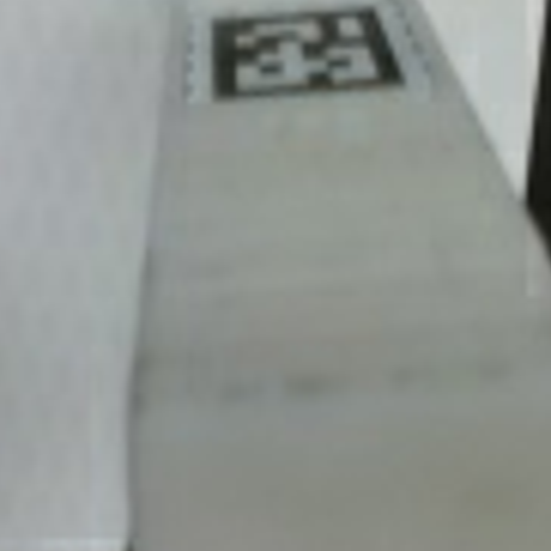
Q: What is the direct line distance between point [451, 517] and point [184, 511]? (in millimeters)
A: 18 mm
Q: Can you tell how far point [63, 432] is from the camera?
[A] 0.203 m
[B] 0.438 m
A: [A]
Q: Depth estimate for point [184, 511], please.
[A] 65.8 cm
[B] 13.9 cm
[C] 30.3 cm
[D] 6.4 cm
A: [D]
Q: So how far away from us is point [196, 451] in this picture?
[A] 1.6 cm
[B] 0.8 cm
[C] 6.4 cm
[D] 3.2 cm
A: [C]
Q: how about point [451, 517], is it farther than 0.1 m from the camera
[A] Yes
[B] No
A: [B]
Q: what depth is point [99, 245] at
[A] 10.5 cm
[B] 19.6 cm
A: [B]
